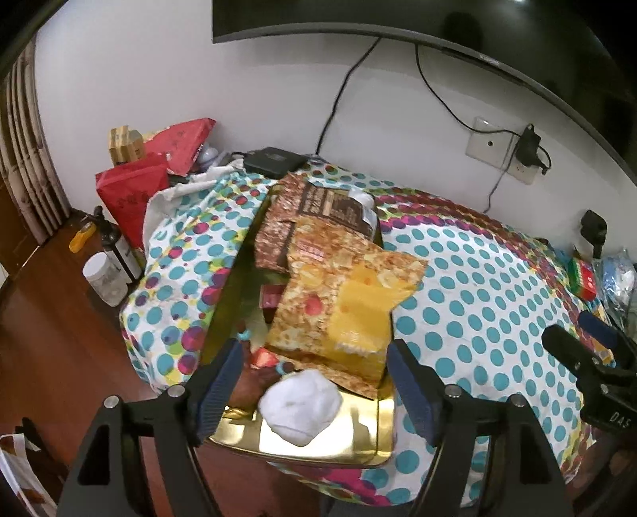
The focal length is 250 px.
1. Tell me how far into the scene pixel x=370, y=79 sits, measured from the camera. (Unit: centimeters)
34.9 centimeters
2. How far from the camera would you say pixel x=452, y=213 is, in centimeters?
42.9 centimeters
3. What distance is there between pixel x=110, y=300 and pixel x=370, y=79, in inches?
28.3 inches
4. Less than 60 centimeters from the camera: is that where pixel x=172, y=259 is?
Yes
